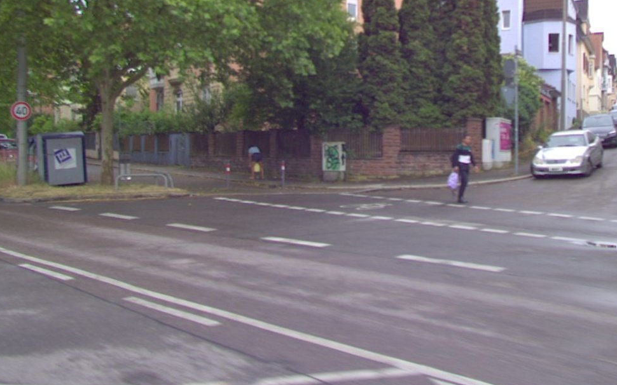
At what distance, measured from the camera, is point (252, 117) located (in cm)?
2716

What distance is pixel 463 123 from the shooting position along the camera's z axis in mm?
21947

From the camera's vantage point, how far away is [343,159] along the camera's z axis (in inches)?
862

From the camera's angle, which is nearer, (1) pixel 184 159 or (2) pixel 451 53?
(2) pixel 451 53

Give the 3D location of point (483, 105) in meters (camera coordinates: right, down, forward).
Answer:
(6.37, -3.04, 22.38)

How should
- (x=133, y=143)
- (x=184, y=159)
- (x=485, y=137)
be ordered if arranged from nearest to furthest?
(x=485, y=137), (x=184, y=159), (x=133, y=143)

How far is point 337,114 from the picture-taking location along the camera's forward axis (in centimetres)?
2248

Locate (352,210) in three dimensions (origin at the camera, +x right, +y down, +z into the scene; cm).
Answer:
(102, 39, 1439)

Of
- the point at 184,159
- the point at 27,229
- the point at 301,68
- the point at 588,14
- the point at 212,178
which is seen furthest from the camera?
the point at 588,14

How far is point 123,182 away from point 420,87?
10.7 m

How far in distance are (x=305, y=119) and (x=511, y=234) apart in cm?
1378

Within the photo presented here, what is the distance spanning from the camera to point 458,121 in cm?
2189

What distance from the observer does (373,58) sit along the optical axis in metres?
21.5

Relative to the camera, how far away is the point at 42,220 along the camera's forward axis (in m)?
14.6

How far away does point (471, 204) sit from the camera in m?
15.2

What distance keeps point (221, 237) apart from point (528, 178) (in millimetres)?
12688

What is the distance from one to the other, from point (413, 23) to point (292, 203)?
30.6 feet

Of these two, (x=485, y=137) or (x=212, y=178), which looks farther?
(x=212, y=178)

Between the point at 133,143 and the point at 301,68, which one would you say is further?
the point at 133,143

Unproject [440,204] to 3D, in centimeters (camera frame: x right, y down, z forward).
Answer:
(327, 28, 1546)

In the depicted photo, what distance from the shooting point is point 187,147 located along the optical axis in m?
33.5

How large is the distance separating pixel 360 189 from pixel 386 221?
704cm

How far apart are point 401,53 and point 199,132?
14.3 metres
